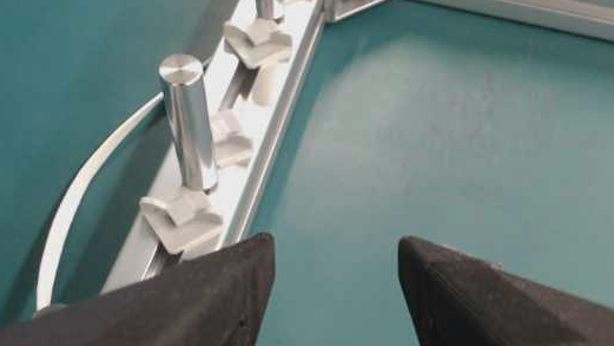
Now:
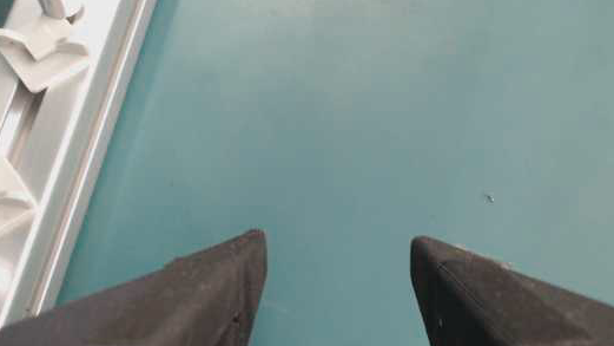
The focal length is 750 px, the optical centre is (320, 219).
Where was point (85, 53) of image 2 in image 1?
[219, 222]
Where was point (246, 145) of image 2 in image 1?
[347, 308]
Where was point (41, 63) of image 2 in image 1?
[181, 229]
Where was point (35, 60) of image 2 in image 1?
[176, 226]
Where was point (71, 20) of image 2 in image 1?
[207, 192]
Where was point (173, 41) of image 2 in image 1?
[283, 210]
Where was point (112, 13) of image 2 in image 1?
[242, 187]
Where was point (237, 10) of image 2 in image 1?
[340, 184]
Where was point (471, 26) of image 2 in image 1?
[550, 210]
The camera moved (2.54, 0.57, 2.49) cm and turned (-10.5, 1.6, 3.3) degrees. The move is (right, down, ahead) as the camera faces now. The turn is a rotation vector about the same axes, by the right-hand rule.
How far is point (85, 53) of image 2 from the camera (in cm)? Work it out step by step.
Match in image 1: (219, 222)
Lens distortion: small
Without the rotation = (219, 222) rotated by (10.5, -1.6, -3.3) degrees = (192, 89)
Disparity in x = 192 - 85 = 107 px
Pixels from centre = 192 - 320 = -128 px
Depth = (focal length · move right - pixels from centre · move ahead) / disparity = (750 · 2.54 - (-128) · 2.49) / 107 = (1905 - (-318.72)) / 107 = 2223.72 / 107 = 20.8 cm
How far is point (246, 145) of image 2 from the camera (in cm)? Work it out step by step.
Match in image 1: (347, 308)
Lens distortion: small
Without the rotation = (347, 308) rotated by (10.5, -1.6, -3.3) degrees = (327, 169)
Disparity in x = 327 - 246 = 81 px
Pixels from centre = 327 - 320 = 7 px
Depth = (focal length · move right - pixels from centre · move ahead) / disparity = (750 · 2.54 - 7 · 2.49) / 81 = (1905 - 17.43) / 81 = 1887.57 / 81 = 23.3 cm
